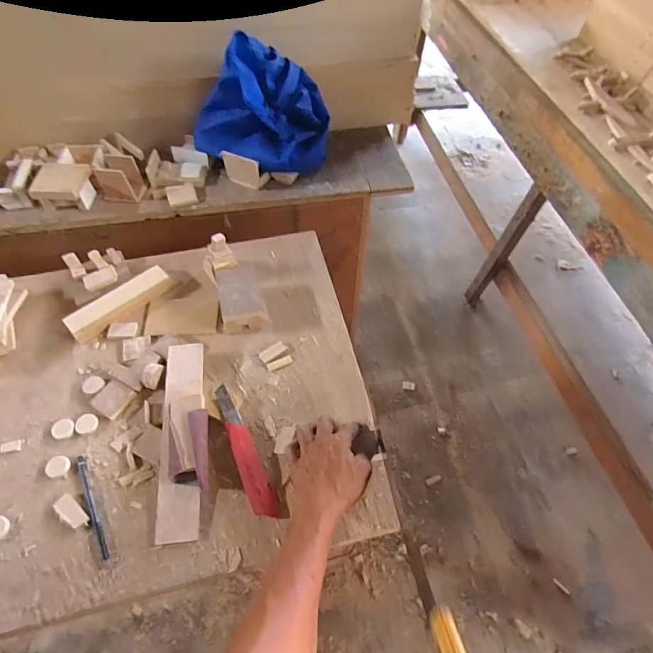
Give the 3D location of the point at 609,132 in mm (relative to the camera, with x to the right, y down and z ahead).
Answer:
(668, -458, 993)

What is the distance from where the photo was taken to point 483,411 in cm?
141.7

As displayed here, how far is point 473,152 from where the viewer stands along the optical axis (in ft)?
7.242

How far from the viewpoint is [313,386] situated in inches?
24.57

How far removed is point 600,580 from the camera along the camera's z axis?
1162 millimetres

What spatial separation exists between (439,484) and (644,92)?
3.849ft

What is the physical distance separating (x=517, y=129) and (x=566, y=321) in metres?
0.744

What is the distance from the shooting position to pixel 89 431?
1.878 feet

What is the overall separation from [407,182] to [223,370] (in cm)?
53.2

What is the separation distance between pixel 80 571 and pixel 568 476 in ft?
4.436

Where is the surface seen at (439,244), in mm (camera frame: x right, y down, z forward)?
(503, -367, 1882)

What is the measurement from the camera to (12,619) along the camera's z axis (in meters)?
0.462

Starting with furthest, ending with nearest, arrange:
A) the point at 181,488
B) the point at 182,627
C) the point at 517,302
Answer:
the point at 517,302, the point at 182,627, the point at 181,488

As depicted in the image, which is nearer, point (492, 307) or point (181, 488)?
point (181, 488)

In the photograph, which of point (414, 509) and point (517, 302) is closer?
point (414, 509)

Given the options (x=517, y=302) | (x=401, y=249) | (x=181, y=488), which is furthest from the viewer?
(x=401, y=249)

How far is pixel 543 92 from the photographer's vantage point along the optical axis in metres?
1.110

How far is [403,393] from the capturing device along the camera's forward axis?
144.1 centimetres

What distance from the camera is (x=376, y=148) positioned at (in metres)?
0.917

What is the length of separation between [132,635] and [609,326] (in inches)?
73.22

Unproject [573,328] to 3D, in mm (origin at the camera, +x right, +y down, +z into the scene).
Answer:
(925, 7, 1577)

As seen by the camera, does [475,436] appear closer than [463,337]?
Yes

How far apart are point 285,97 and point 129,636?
131.3cm
